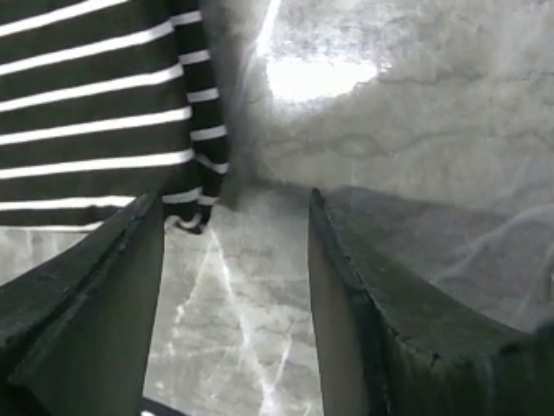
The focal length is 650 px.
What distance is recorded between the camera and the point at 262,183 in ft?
0.53

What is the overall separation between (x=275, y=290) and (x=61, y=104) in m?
0.07

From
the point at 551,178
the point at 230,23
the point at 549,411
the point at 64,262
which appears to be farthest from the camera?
the point at 230,23

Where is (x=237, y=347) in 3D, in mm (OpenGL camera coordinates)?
(-11, -39, -190)

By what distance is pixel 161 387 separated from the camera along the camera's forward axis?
0.22 meters

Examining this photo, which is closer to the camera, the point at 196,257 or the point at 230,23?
the point at 230,23

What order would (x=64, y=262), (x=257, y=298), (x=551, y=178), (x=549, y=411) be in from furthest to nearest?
1. (x=257, y=298)
2. (x=551, y=178)
3. (x=64, y=262)
4. (x=549, y=411)

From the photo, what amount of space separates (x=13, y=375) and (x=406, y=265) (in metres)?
0.10

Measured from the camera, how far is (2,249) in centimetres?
23.8

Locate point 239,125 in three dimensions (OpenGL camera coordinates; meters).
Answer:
(-0.009, 0.020, -0.159)

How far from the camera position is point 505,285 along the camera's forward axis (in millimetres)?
138

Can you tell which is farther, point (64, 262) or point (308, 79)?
point (308, 79)

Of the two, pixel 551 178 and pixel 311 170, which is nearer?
pixel 551 178

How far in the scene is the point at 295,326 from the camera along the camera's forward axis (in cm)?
17.5

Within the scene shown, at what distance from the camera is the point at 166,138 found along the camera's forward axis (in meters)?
0.15

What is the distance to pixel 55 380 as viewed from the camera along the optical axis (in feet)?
0.25

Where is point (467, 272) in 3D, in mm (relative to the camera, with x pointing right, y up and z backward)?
(41, -13, -142)

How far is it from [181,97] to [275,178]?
3.0cm

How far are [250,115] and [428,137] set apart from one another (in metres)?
0.04

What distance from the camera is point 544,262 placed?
13.2cm

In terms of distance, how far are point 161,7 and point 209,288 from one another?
0.08 m

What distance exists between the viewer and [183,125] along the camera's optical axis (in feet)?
0.49

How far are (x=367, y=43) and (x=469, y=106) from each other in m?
0.02
